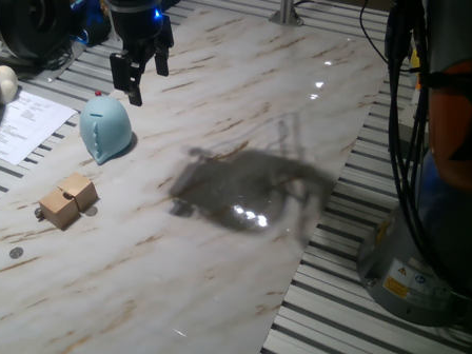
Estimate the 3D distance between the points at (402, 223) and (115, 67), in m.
0.482
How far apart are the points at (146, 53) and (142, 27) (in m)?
0.051
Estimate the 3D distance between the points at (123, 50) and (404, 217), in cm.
48.2
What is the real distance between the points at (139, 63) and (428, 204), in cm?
47.4
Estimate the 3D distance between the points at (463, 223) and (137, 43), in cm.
53.0
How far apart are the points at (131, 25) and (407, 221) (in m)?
0.487
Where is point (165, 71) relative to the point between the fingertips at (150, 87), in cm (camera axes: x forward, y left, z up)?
1.6, -2.6, 3.3
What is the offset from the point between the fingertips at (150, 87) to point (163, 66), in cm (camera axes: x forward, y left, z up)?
1.1, -2.2, 3.9
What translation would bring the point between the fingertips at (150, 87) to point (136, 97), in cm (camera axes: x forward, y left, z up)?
-4.3, 1.7, -2.5
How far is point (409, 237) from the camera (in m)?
0.690
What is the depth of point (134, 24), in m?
0.705
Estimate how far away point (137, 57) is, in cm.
75.1
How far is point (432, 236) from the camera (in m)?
0.660
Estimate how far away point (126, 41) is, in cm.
72.9
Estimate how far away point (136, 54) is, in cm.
74.5
